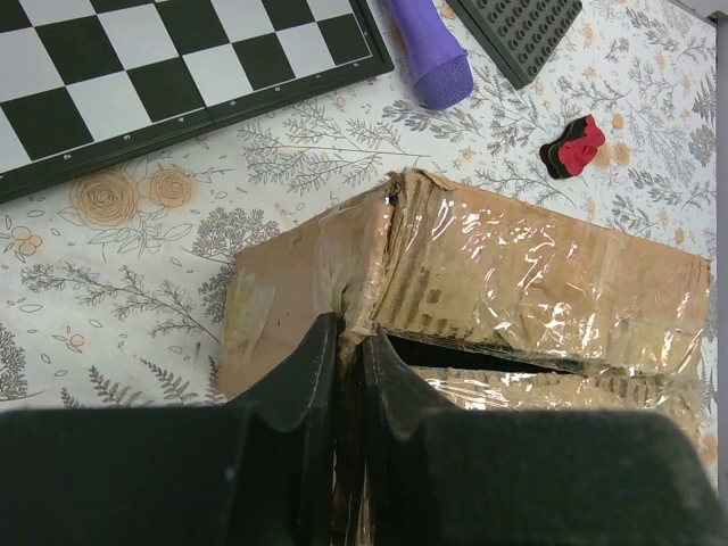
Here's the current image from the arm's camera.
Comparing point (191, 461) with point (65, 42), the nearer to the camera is point (191, 461).
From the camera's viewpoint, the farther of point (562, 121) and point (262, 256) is point (562, 121).
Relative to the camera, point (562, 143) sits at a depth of 45.2 centimetres.
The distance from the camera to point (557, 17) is 45.3 centimetres.
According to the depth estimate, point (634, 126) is 53.2 centimetres from the camera.
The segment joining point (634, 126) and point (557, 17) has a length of 17.3 centimetres.
